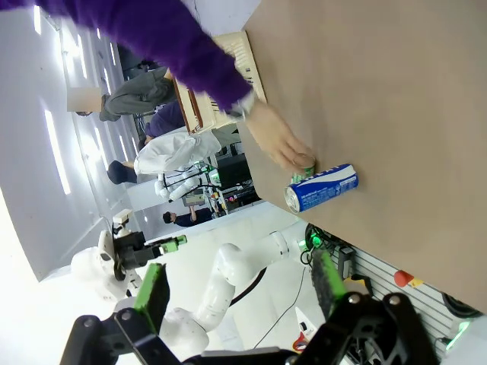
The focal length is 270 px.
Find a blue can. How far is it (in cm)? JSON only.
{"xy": [325, 185], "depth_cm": 46.2}
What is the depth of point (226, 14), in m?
2.720
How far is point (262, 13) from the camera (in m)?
0.583
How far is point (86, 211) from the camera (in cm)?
333.3
